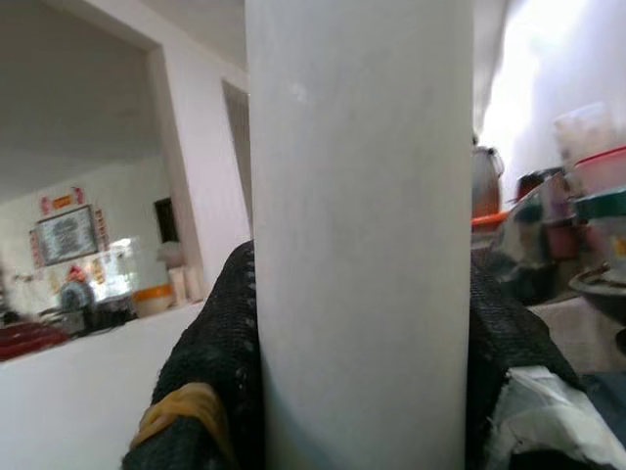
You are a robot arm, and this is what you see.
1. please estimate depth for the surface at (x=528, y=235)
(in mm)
1047 mm
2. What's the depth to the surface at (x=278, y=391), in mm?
58 mm
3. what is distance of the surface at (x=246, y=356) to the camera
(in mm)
59 mm
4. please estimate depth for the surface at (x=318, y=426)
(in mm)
55 mm
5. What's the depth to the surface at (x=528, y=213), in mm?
1053 mm
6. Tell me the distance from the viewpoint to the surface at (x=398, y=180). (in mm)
53 mm
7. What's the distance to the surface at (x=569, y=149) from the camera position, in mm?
1183 mm
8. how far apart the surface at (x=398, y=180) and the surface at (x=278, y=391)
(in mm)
35 mm
